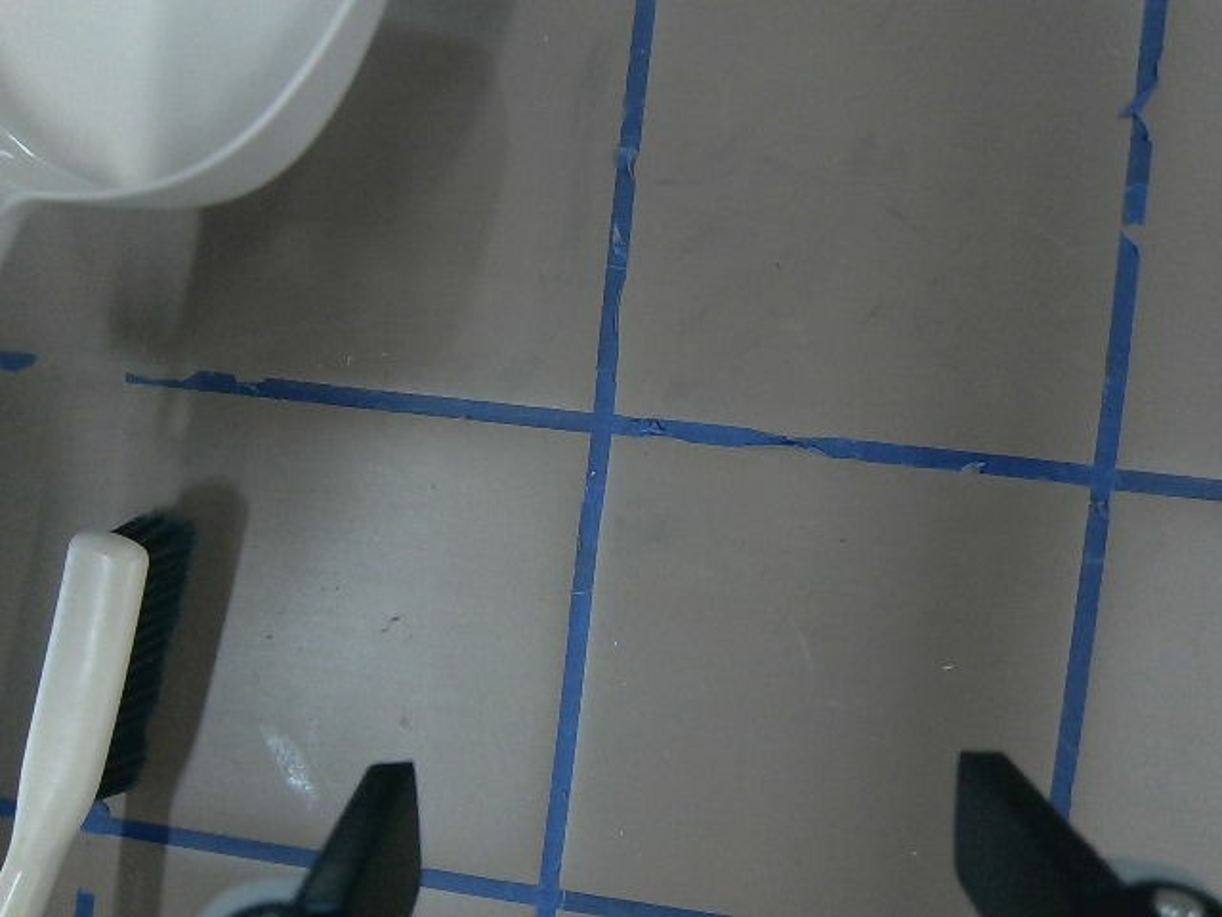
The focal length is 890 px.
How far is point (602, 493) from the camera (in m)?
0.44
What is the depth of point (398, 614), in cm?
44.8
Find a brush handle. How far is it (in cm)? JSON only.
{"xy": [107, 564], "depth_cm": 40.7}
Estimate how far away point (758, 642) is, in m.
0.43
